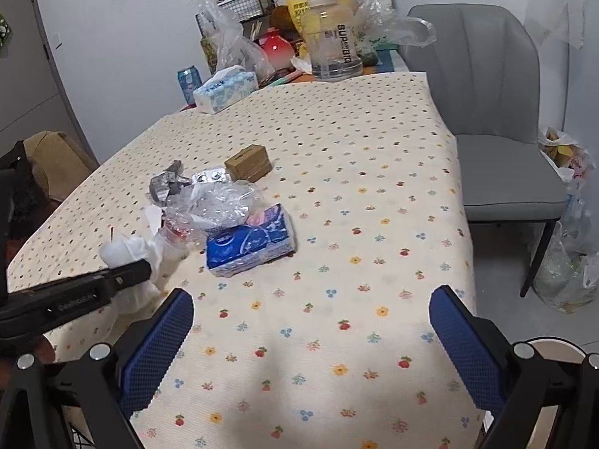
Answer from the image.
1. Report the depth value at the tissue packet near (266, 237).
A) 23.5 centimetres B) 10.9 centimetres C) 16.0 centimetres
A)
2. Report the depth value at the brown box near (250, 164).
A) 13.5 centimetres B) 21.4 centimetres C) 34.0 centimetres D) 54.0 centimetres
C)
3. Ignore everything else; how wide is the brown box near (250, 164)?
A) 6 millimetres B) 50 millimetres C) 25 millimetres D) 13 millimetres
B)
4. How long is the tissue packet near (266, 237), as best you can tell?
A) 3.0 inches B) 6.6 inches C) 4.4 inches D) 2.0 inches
A)
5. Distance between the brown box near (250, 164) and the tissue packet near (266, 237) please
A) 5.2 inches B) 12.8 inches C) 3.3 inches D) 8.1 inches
A)
